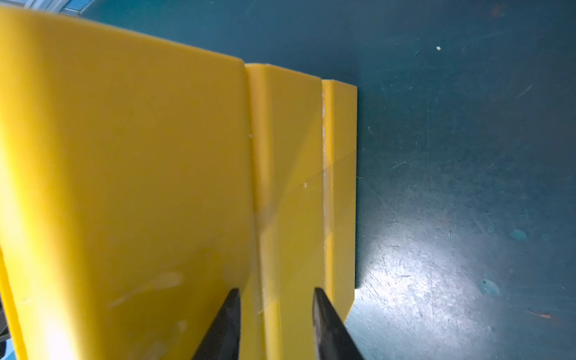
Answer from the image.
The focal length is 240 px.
Operator: Which sits in front relative to the camera, the point at column 293, row 286 or the point at column 134, row 327?
Robot: the point at column 134, row 327
Operator: I want the one farther from the camera, the point at column 222, row 96 or the point at column 450, row 183.
Robot: the point at column 450, row 183
Operator: closer one? the point at column 494, row 299 / the point at column 227, row 9
Robot: the point at column 494, row 299
Operator: What's the z-distance of the point at column 485, row 285 from the camera?
Robot: 20.1 cm
Operator: Quick check: how far is the point at column 227, row 9 from the point at column 450, row 183?
Robot: 29.3 cm
